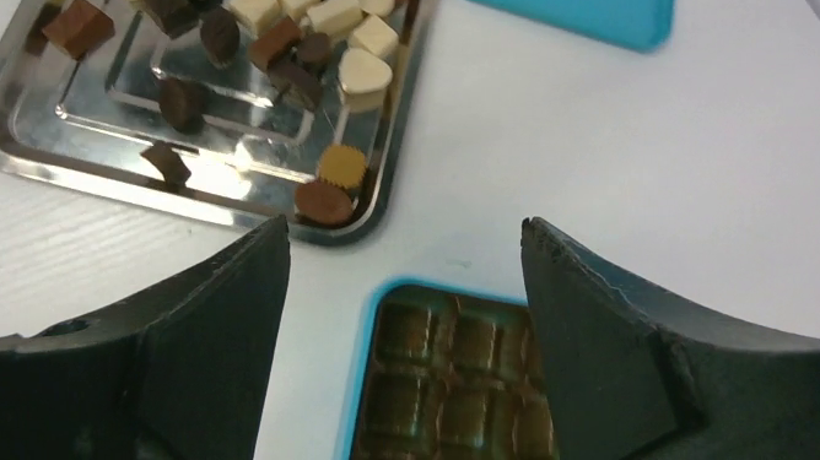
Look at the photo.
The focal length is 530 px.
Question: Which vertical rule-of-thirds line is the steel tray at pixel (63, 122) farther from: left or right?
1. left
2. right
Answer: 2.

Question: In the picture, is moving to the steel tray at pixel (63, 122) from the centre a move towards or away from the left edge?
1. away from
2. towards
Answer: 2.

